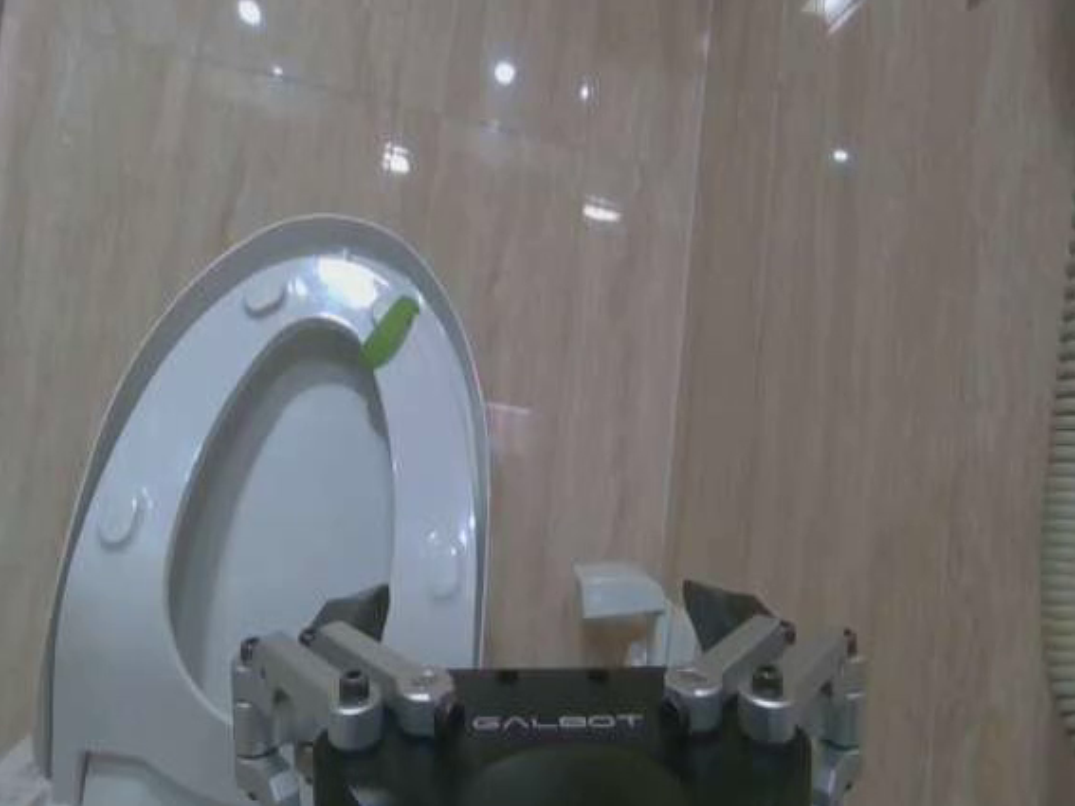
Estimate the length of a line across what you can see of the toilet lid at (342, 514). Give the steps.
Physical span ≈ 37.7 cm
Edges: (77, 503), (486, 520)
Apparent span = √((486 - 77)² + (520 - 503)²) = 409 px
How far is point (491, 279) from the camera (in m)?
0.915
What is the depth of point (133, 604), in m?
0.537
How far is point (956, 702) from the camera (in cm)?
39.3
